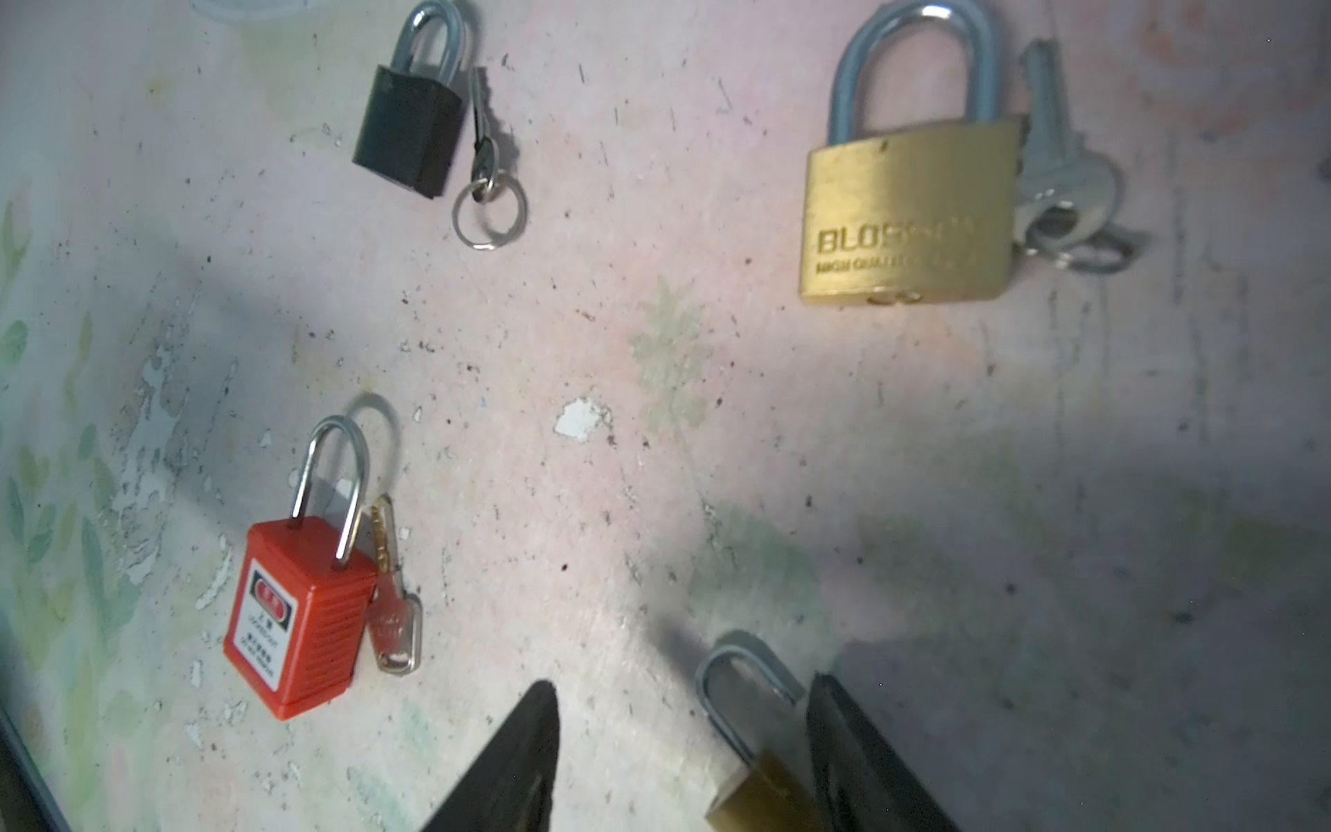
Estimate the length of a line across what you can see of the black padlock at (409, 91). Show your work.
True size ≈ 2.9 cm
Edges: (374, 82), (463, 105)
Size in the image = √((463 − 374)² + (105 − 82)²) = 92 px
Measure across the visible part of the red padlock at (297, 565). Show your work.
True size ≈ 4.2 cm
Edges: (246, 554), (376, 582)
Size in the image = √((376 − 246)² + (582 − 554)²) = 133 px
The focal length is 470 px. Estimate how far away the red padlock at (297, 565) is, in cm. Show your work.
Distance from the camera = focal length × true size / size in the image = 470 × 4.2 / 133 = 14.8 cm
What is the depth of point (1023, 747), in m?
0.084
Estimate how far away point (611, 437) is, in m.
0.119
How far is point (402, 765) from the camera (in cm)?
15.0
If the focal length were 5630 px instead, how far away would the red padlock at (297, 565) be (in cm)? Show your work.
Distance from the camera = focal length × true size / size in the image = 5630 × 4.2 / 133 = 177.8 cm
